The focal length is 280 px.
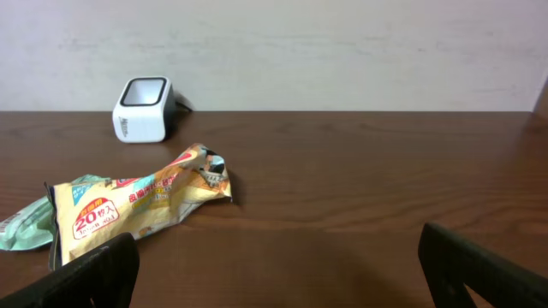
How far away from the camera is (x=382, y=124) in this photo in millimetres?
545

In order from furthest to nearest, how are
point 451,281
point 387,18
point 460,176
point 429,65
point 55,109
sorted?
point 55,109
point 429,65
point 387,18
point 460,176
point 451,281

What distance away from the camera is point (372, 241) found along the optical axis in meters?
0.300

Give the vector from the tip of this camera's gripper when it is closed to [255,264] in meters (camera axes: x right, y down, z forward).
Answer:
(-0.016, 0.078, 0.185)

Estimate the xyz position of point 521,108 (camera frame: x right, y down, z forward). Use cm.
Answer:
(53.6, -9.6, 59.1)

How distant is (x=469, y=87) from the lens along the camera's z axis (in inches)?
22.60

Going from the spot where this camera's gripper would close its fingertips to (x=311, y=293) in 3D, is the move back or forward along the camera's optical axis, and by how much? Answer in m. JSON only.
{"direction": "forward", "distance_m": 0.157}

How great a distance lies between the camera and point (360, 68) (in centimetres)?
56.0

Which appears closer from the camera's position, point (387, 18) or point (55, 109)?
point (387, 18)

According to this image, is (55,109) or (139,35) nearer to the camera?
(139,35)

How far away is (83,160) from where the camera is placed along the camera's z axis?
44.6 centimetres

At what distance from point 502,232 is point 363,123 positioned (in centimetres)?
29.4

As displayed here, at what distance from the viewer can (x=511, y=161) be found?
430 mm

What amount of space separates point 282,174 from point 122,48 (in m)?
0.415

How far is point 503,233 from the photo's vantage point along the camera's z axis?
0.304m

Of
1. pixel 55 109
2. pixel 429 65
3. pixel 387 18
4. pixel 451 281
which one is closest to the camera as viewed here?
pixel 451 281

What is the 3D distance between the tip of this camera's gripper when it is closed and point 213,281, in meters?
0.199

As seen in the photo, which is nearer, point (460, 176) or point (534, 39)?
point (460, 176)

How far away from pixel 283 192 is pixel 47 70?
56.9 cm

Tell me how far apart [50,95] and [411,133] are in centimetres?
75.6

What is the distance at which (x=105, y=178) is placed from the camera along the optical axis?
402 mm

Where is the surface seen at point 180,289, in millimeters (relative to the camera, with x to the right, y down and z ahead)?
(-85, 128, 258)

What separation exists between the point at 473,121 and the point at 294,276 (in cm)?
51.2

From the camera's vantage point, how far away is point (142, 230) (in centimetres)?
29.7

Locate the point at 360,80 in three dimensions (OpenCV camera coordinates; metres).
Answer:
(0.183, -0.149, 0.572)

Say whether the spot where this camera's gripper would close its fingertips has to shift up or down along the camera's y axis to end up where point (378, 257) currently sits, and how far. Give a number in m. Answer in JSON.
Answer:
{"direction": "down", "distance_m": 0.072}

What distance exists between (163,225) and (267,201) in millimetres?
128
